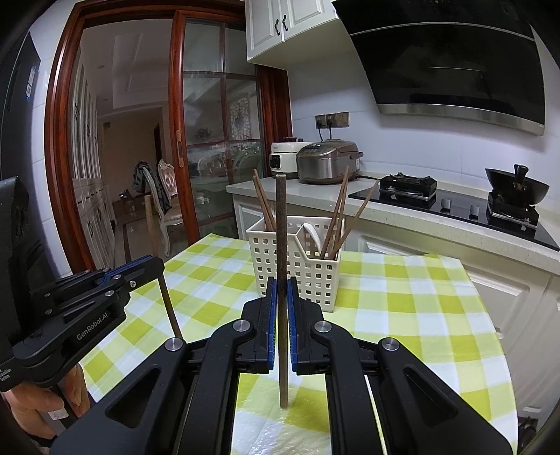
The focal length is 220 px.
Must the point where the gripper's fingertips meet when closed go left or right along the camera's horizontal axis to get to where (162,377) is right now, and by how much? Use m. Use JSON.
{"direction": "left", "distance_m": 0.037}

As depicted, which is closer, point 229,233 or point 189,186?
point 189,186

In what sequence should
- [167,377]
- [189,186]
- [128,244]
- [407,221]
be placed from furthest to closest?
[128,244]
[189,186]
[407,221]
[167,377]

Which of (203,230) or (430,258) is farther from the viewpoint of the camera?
(203,230)

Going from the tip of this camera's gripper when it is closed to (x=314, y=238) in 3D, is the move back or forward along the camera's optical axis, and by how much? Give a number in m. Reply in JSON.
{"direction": "forward", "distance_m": 0.243}

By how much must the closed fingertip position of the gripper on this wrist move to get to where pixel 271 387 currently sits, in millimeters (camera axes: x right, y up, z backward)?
(-14, -165, -98)

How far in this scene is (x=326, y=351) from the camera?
6.9 cm

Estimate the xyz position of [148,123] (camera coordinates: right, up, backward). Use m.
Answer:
(-3.210, 2.615, -4.015)

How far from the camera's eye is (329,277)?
331 millimetres

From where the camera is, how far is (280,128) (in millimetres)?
1506

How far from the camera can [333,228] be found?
367 mm

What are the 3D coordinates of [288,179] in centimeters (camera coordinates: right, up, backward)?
(4.1, 30.9, -125.2)

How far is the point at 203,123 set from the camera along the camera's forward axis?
46.61 inches

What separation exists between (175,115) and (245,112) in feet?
1.758

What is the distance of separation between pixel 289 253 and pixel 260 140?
4.612 feet

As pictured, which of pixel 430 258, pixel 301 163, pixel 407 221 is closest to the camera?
pixel 430 258

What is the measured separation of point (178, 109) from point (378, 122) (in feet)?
3.740

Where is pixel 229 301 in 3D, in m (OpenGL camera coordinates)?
(-0.104, -0.138, -0.403)

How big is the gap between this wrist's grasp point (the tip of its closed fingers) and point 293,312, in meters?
0.039

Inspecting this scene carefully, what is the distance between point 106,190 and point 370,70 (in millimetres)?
5140

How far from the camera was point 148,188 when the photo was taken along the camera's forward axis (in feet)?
6.883

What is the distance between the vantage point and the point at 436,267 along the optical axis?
0.431 meters

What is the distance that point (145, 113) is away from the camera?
384.9 cm

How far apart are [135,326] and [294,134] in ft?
5.014

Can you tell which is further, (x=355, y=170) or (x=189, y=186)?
(x=189, y=186)

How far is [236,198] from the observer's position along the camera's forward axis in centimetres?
124.4
